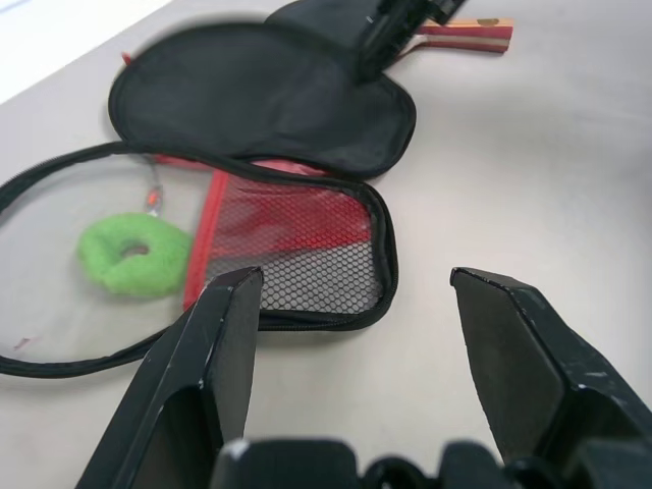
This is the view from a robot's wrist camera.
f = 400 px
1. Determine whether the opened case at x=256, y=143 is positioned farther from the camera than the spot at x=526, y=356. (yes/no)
Yes.
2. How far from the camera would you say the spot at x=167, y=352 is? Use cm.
6.5
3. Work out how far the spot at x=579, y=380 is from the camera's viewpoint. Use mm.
60
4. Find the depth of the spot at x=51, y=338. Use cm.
17.3
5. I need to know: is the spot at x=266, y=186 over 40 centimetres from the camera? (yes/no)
No.
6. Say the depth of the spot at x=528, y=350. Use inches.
2.7
